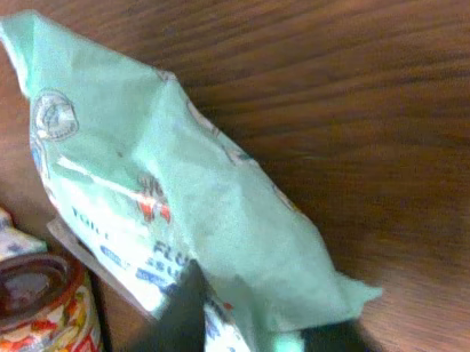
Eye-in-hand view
With the gripper as reference, the green packet sits to the left.
In the camera picture, the jaws need to travel toward the green packet by going up.
